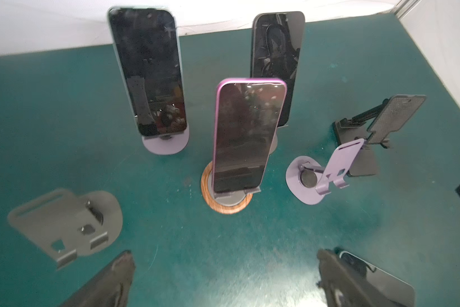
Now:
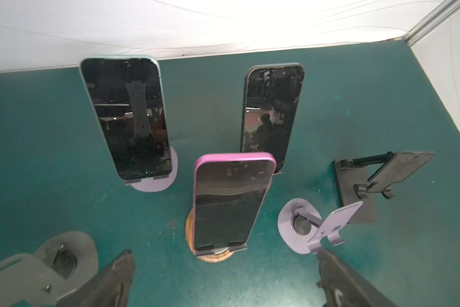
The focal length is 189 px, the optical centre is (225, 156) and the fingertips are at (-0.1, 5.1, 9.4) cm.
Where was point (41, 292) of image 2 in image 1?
[77, 232]
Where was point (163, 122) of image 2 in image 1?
[179, 79]
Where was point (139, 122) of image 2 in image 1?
[158, 76]
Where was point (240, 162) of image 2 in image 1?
[256, 84]
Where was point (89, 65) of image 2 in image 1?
[116, 15]
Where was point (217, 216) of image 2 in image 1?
[234, 153]
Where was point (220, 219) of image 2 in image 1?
[237, 154]
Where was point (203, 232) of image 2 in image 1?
[221, 172]
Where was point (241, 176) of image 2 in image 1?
[257, 101]
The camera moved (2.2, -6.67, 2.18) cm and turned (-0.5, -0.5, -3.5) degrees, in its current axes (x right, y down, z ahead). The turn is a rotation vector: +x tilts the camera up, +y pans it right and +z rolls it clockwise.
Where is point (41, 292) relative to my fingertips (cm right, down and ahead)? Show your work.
Match in image 1: (77, 232)
Lens distortion: small
Corrected for the turn = (77, 232) rotated by (0.5, 0.5, 3.5) degrees = (76, 221)
Parallax in y = 221 − 292 = -71 px
Pixels from centre = 221 − 156 = 65 px
Depth = (focal length × move down − pixels from centre × move ahead) ÷ parallax = (189 × (-6.67) − 65 × 2.18) ÷ (-71) = (-1260.63 − 141.7) ÷ (-71) = -1402.33 ÷ (-71) = 19.8 cm
Right of the camera ≈ -19.5 cm
Down from the camera ≈ 13.4 cm
Offset = (right, down, depth) − fingertips = (-19.5, 13.4, 19.8) − (-0.1, 5.1, 9.4) = (-19.4, 8.3, 10.4) cm
Between the fingers? no
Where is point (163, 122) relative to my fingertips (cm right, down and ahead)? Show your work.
Match in image 1: (179, 79)
Lens distortion: small
Corrected for the turn = (179, 79) rotated by (0.5, 0.5, 3.5) degrees = (185, 75)
Parallax in y = 75 − 122 = -47 px
Pixels from centre = 75 − 156 = -81 px
Depth = (focal length × move down − pixels from centre × move ahead) ÷ parallax = (189 × (-6.67) − (-81) × 2.18) ÷ (-47) = (-1260.63 − (-176.58)) ÷ (-47) = -1084.05 ÷ (-47) = 23.1 cm
Right of the camera ≈ -7.6 cm
Down from the camera ≈ -3.9 cm
Offset = (right, down, depth) − fingertips = (-7.6, -3.9, 23.1) − (-0.1, 5.1, 9.4) = (-7.5, -9.0, 13.7) cm
Between the fingers? no
